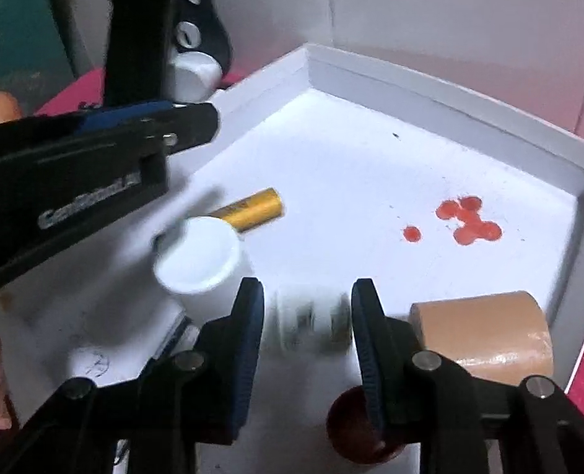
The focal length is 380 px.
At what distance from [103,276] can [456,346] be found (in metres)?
0.200

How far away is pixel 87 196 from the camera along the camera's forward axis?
80 millimetres

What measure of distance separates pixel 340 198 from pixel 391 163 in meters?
0.045

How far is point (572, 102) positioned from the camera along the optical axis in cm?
19.6

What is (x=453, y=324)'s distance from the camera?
12.2 cm

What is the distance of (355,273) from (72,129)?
0.506ft

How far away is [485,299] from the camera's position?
0.428 ft

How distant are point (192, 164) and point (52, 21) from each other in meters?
0.339

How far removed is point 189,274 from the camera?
0.138 m

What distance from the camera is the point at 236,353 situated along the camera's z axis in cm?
8.9

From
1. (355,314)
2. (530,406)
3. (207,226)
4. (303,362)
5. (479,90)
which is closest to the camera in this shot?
(530,406)

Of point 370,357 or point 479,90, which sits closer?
point 370,357

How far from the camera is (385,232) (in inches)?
8.21

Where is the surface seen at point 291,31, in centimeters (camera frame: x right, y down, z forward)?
(-0.2, -16.6, 27.8)

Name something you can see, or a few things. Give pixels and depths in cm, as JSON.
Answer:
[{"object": "tray", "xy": [457, 117], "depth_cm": 23.1}]

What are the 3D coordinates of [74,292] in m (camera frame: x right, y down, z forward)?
(-0.137, 0.039, 0.213)

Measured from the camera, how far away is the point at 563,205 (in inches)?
7.70

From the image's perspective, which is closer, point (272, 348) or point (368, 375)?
point (368, 375)
